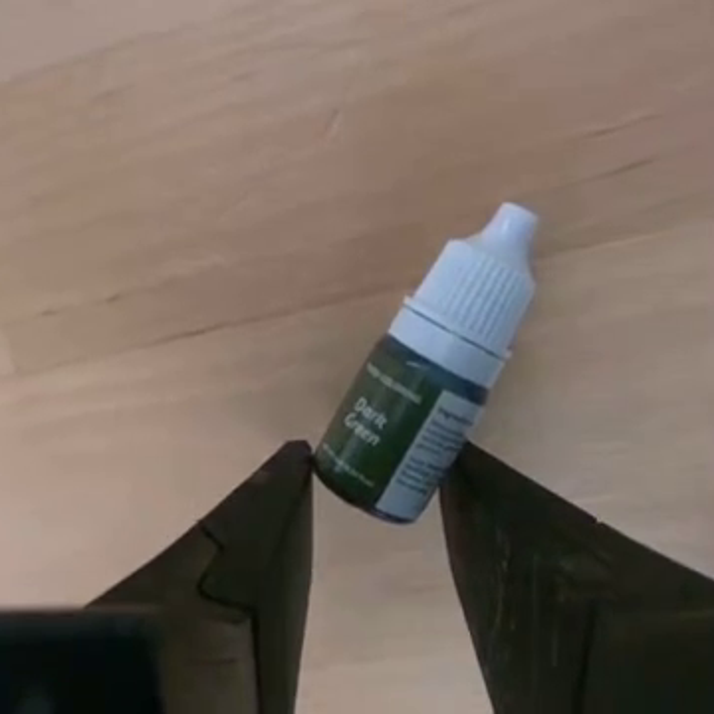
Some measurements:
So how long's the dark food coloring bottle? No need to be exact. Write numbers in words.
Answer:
Five centimetres.
